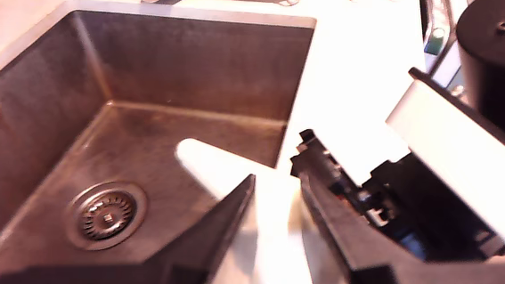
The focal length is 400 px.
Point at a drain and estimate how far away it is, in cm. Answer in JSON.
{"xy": [107, 213], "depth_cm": 58.5}
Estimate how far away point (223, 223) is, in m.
0.10
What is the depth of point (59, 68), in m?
0.63
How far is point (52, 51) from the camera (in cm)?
61.7
